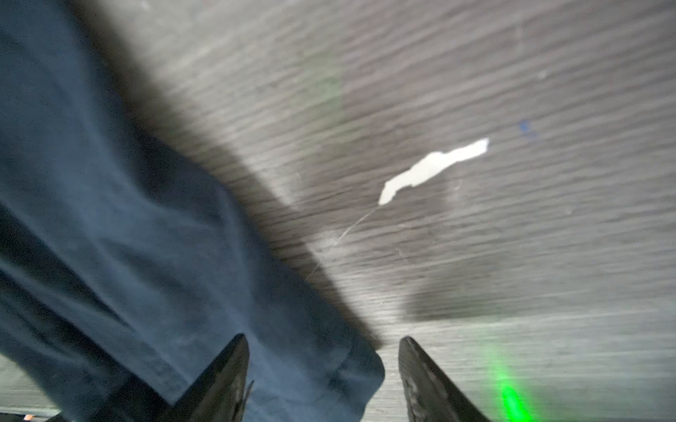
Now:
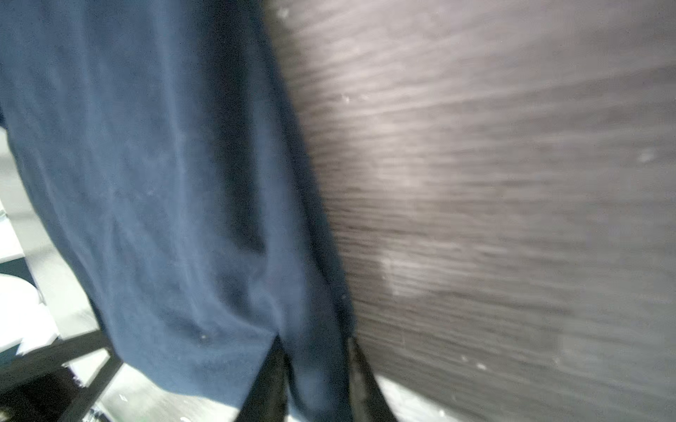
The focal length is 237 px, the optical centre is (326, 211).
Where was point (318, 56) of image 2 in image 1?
moved
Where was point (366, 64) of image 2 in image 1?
moved
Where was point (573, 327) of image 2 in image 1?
moved
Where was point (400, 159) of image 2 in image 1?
moved
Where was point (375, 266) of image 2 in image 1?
moved
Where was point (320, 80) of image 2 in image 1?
moved
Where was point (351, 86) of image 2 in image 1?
moved
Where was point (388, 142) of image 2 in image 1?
moved
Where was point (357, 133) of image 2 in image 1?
moved
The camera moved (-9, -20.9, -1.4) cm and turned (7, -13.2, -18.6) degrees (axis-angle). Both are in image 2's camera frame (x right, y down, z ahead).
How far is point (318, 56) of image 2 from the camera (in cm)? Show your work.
Same point in image 1: it moved, so can't triangulate
Depth by eye ≈ 6.6 cm
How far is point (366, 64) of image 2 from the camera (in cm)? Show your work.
Same point in image 1: it moved, so can't triangulate
Depth by eye ≈ 6.2 cm
